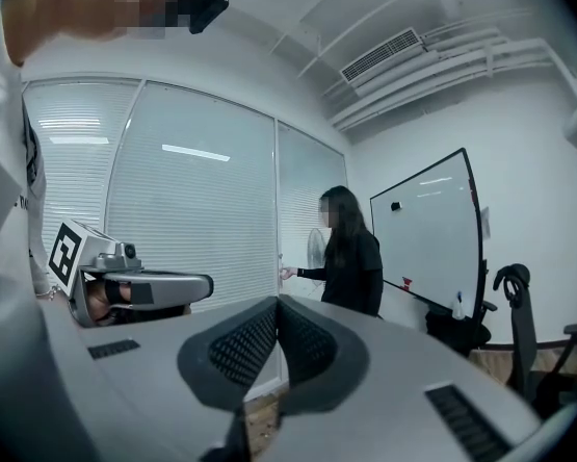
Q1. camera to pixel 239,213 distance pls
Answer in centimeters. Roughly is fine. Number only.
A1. 95

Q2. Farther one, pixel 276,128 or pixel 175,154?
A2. pixel 276,128

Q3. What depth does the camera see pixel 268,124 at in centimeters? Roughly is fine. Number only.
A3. 110

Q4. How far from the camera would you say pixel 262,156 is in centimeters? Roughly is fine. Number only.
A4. 106

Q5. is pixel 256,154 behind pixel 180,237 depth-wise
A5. Yes

